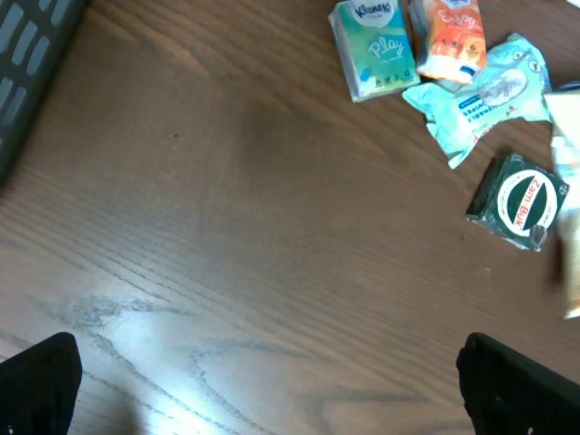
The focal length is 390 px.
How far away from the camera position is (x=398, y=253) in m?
0.34

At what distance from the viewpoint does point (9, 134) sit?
251 millimetres

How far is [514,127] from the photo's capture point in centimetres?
36.0

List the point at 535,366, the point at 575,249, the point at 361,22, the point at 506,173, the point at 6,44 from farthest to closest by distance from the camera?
the point at 575,249 > the point at 506,173 > the point at 361,22 > the point at 6,44 > the point at 535,366

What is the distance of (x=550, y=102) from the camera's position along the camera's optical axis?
0.32 m

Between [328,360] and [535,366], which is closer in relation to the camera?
[535,366]

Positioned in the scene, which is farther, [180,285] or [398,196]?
[398,196]

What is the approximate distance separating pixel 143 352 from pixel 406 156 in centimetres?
27.2

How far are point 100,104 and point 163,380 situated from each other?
22.5 centimetres

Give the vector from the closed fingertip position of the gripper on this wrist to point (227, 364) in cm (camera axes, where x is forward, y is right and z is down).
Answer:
(22.5, -4.5, 8.7)

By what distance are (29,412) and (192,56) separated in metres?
0.29

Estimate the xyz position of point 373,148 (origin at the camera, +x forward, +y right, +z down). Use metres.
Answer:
(0.337, 0.070, -0.059)

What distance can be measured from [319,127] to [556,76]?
225 mm

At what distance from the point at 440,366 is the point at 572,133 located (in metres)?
0.23

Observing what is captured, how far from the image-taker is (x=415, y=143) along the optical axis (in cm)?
34.3

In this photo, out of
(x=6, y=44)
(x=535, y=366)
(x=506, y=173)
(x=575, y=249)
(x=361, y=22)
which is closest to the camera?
(x=535, y=366)

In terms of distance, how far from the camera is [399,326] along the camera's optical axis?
0.35 m

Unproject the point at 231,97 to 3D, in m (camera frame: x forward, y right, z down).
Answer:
(0.314, -0.048, -0.097)

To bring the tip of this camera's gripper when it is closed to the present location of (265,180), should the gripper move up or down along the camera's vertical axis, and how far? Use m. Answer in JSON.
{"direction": "up", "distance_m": 0.064}

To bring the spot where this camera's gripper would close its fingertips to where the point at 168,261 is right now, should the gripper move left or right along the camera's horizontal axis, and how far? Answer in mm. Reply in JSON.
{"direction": "left", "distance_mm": 91}

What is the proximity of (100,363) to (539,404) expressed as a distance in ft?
1.03

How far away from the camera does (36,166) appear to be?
0.29 m

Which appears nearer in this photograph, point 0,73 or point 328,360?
point 0,73

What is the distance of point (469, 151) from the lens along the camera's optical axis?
1.054ft

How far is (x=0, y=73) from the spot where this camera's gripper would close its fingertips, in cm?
22.0

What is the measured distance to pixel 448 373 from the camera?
35.6 cm

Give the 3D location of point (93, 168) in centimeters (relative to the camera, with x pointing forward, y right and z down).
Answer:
(29.6, -15.3, -3.8)
